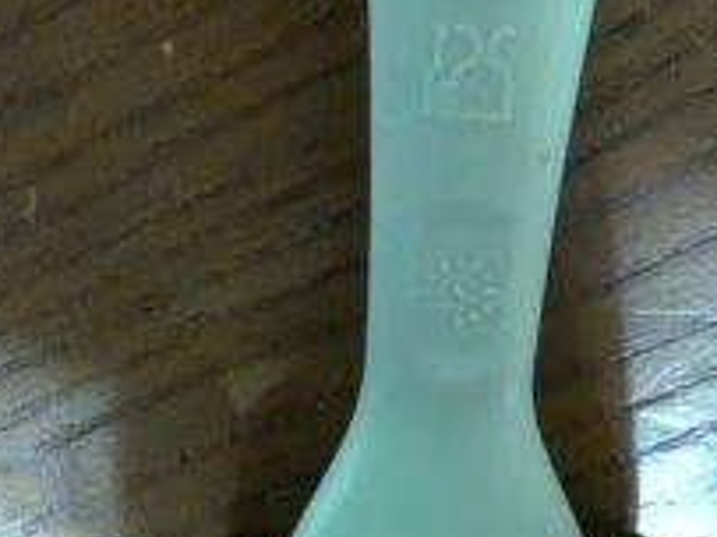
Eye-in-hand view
**Question:** Please tell me whether the spot at pixel (203, 446) or the spot at pixel (588, 30) is farther from the camera.
**Answer:** the spot at pixel (203, 446)

**Question:** Is the spot at pixel (418, 468) less than 100 millimetres from the camera?
**Answer:** yep

**Question:** The spot at pixel (626, 234) is how far from the camera? A rough figure will do. Say it as you would aloud.
**Answer:** eighty-four millimetres

**Question:** Determine the distance from the spot at pixel (588, 30) to the spot at pixel (626, 234). A rough figure will do. Say it as you would aloud.
**Answer:** eighteen millimetres

**Question:** the depth at the spot at pixel (160, 22)? A rough figure will do. Say it as you would aloud.
**Answer:** seventy-eight millimetres

